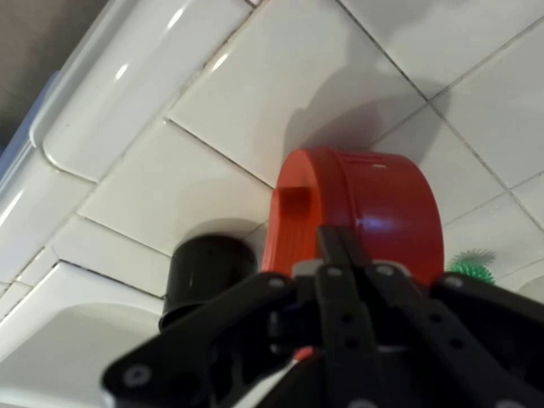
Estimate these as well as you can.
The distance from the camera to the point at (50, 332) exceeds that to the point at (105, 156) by 40.4 cm.
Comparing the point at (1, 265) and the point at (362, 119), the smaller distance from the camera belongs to the point at (362, 119).
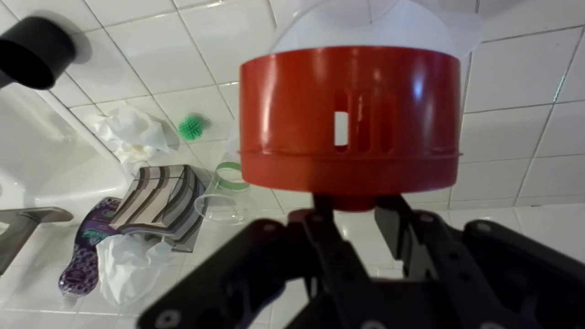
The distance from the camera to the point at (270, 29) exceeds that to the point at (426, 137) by 27.6 cm.
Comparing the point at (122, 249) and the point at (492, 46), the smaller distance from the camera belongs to the point at (492, 46).
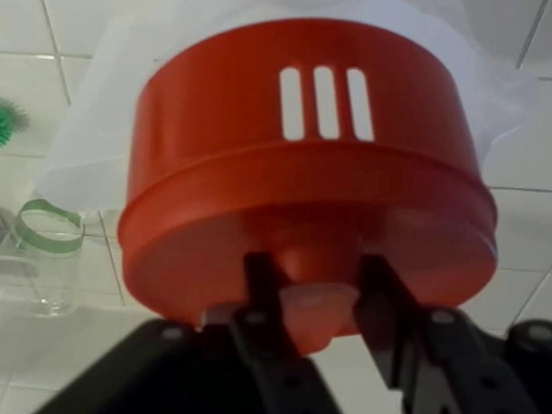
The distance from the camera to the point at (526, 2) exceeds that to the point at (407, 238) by 23.7 cm.
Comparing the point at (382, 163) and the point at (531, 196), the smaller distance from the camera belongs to the point at (382, 163).
